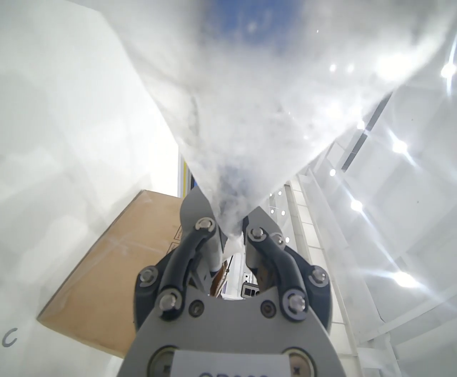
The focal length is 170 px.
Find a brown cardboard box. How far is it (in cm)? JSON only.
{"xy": [91, 309], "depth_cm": 17.8}
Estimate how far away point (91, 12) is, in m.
0.151
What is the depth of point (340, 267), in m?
6.292
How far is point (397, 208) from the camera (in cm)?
477.1
